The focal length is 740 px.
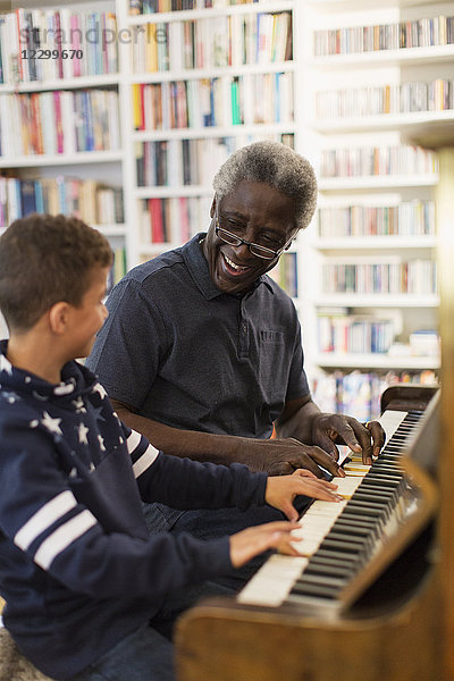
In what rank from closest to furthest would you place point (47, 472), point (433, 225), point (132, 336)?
1. point (47, 472)
2. point (132, 336)
3. point (433, 225)

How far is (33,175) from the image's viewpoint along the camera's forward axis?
152 inches

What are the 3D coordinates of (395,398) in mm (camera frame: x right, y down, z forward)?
(417, 145, 1830)

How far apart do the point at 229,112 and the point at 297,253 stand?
2.42 feet

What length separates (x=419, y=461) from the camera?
2.55ft

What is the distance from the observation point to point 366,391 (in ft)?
11.5

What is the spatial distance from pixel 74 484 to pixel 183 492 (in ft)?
1.02

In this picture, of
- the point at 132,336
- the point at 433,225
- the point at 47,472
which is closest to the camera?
the point at 47,472

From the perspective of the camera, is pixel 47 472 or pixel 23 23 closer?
pixel 47 472

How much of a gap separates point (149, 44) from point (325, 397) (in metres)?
1.86

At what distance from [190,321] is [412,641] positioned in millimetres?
957

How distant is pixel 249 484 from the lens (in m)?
1.27

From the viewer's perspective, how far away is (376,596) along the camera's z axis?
3.46ft

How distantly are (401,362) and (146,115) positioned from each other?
1.68m

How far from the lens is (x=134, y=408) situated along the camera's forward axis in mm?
1564

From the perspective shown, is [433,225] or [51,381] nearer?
[51,381]

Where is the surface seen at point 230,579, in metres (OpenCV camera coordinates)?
(0.01, 0.47, 1.46)

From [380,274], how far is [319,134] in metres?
0.75

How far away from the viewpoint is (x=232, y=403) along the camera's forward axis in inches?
65.9

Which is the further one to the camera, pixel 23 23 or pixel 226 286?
pixel 23 23

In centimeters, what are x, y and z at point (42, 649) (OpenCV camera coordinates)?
(-26, 43, 104)

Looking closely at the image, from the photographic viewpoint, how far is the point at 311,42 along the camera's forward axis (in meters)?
3.43

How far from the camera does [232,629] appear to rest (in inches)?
30.5
